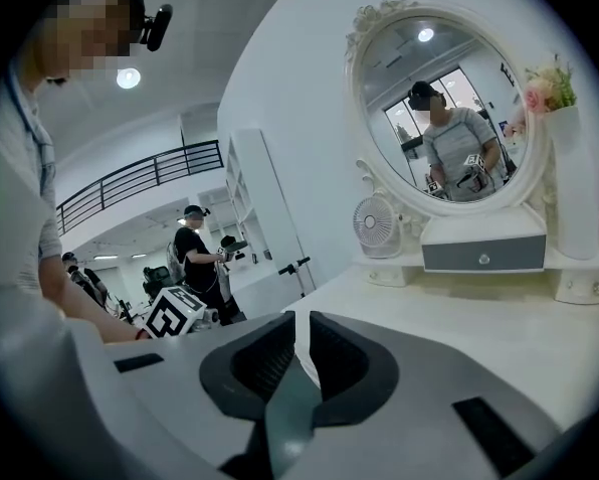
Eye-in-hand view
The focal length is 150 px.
(1) Is the surface at <348, 158> in excess of 1000mm from the lens?
Solution: No.
(2) Is the surface at <359, 116> in excess of 1000mm from the lens?
Solution: No.
(3) Is the surface at <381, 141> in excess of 800mm from the lens?
Solution: No.
(4) Is the surface at <330, 201> in excess of 2000mm from the lens?
Solution: No.
(5) Is the surface at <166, 196> in excess of 4400mm from the lens?
Solution: No.
(6) Is the surface at <258, 160> in excess of 1400mm from the lens?
Solution: No.
(7) How far away from the viewer does the surface at <298, 285> sit?
Solution: 1130mm.
(8) Tell me the distance between the surface at <330, 201> and the surface at <298, 285>.
Solution: 673mm.
